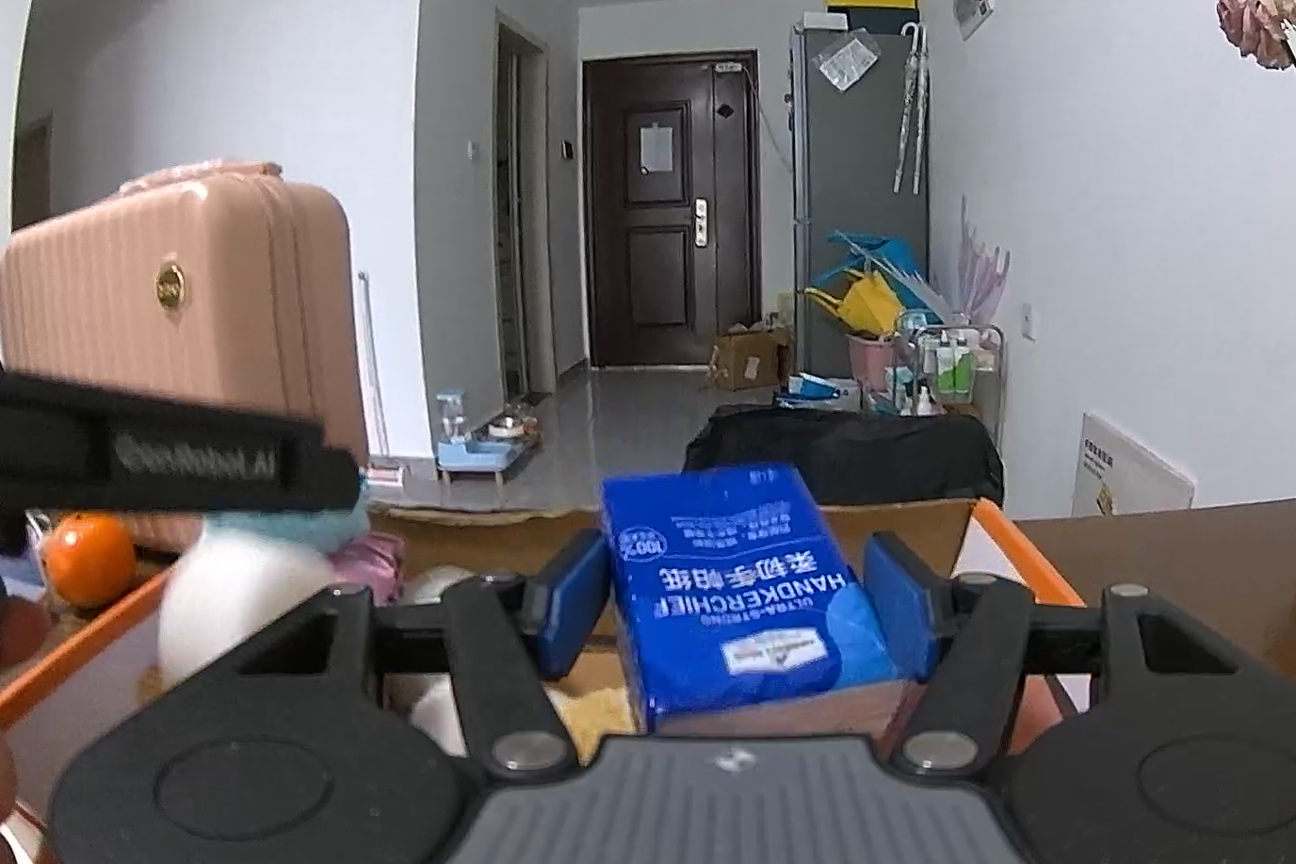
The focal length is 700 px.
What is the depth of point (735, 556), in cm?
13.8
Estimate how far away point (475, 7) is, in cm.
275.6
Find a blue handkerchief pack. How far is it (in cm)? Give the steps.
Pixel: (746, 595)
Opposite edges: (617, 606), (844, 560)
Apparent span = sqrt((844 - 617)^2 + (606 - 560)^2) = 232 px
Real span: about 4.6 cm
Depth = focal length * real span / apparent span = 700 * 4.6 / 232 = 13.9 cm
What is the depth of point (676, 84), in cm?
437.5
